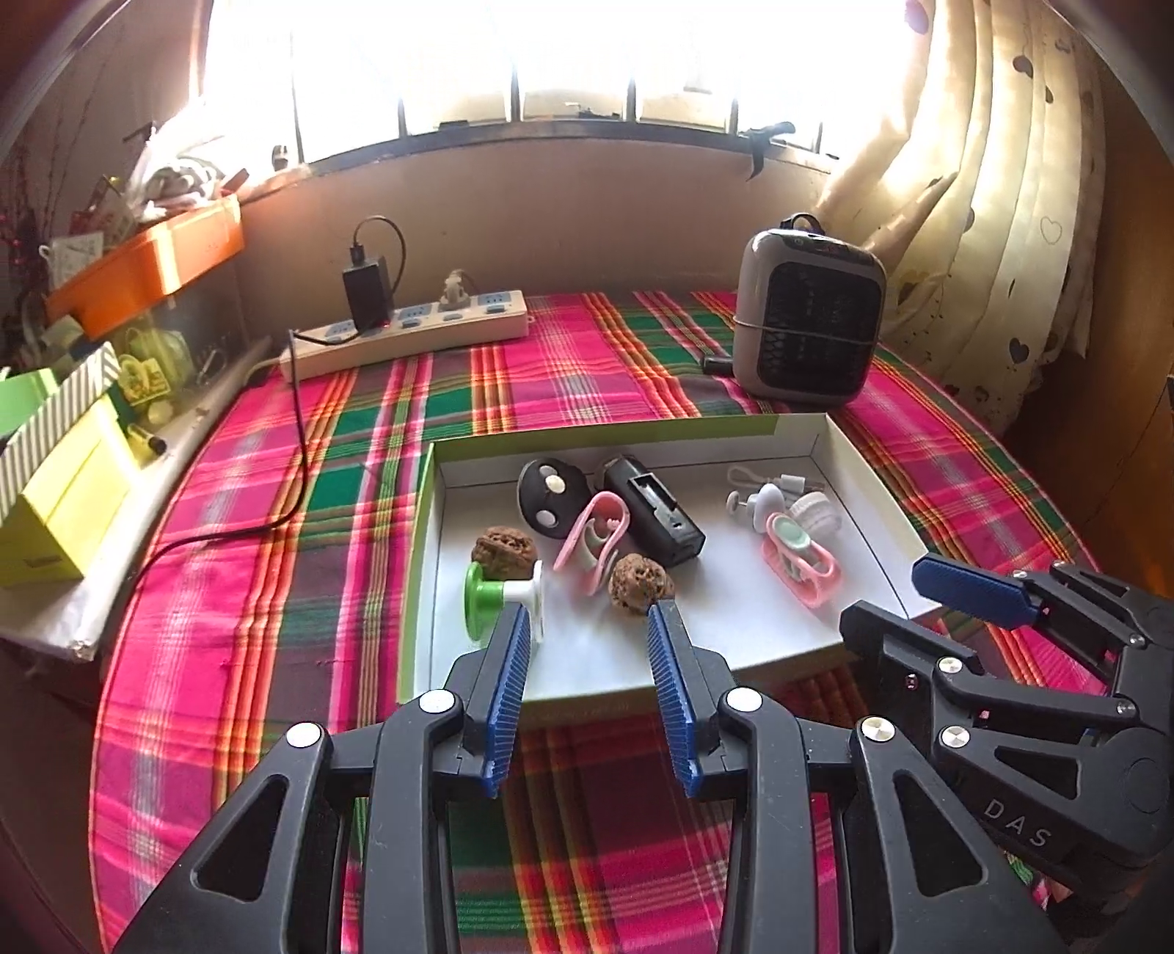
- the black battery case tip-to-tip length: 0.07 meters
- depth to the black battery case: 0.21 meters
- depth of the power strip: 0.38 meters
- closest to lens, the grey fan heater or the shallow white box: The shallow white box
- the black battery case measured width: 0.03 meters
- the black disc observed depth: 0.22 meters
- Distance (the shallow white box near (866, 478), the grey fan heater near (808, 320)): 0.13 meters
